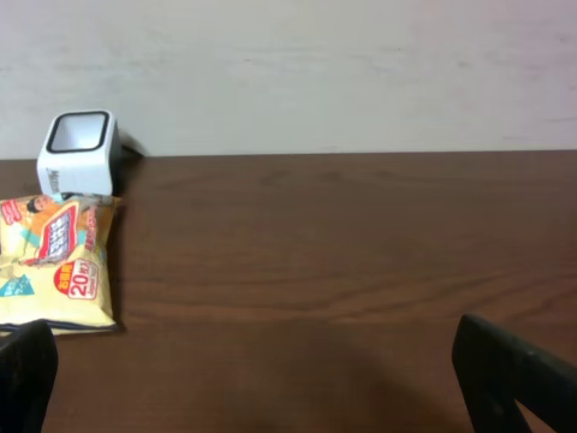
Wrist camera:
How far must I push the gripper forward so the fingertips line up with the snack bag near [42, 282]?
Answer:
18 centimeters
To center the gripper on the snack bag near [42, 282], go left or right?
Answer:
left
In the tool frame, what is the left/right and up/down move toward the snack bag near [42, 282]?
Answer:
left: 16 centimeters, down: 10 centimeters
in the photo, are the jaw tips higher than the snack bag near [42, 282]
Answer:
no
